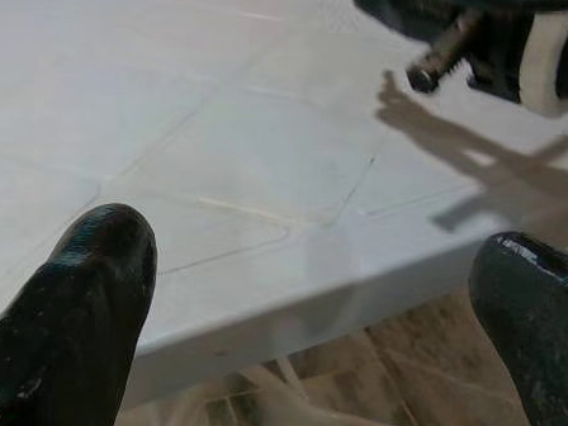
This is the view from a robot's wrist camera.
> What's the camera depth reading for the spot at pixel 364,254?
around 0.228 m
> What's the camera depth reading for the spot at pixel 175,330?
around 0.194 m
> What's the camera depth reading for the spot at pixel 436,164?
around 0.280 m
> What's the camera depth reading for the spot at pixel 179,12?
around 0.419 m
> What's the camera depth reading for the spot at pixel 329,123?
around 0.304 m
